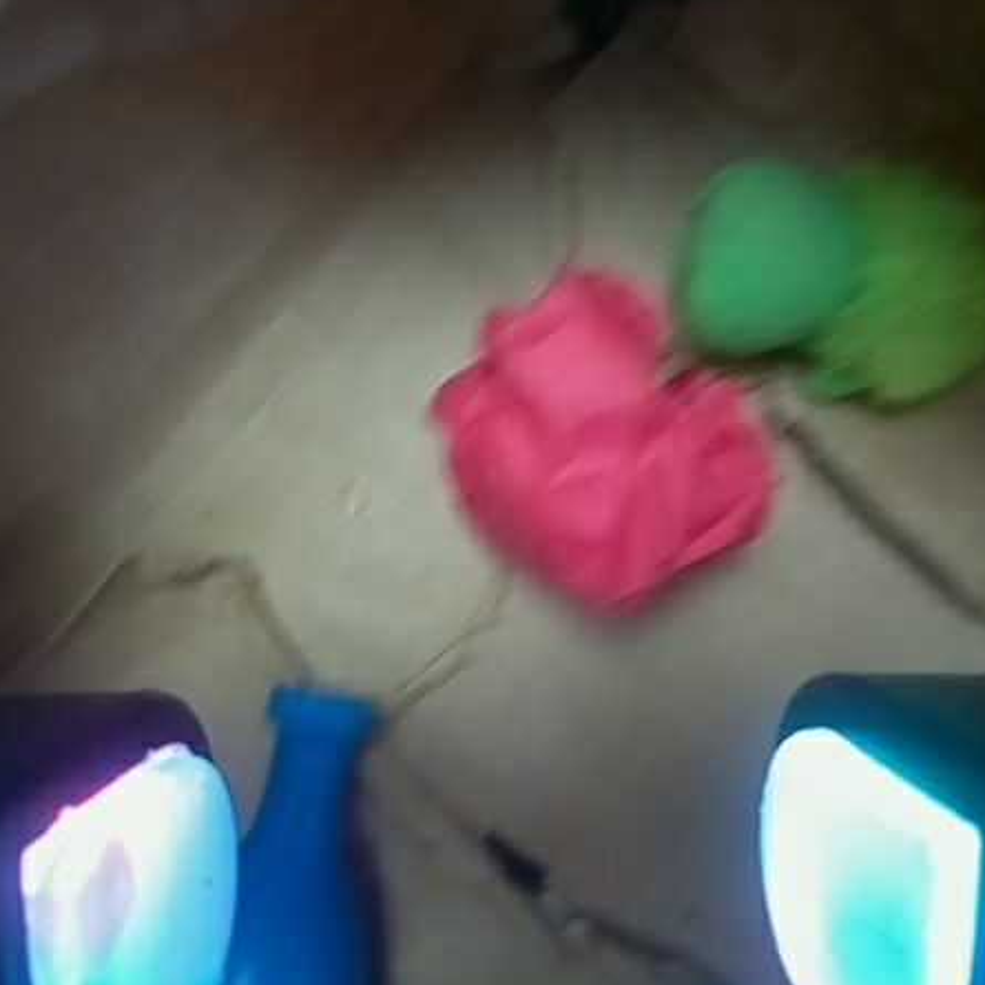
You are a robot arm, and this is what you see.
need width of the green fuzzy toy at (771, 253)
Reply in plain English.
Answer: Close to 3.0 cm.
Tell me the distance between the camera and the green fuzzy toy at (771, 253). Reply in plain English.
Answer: Around 12.5 cm.
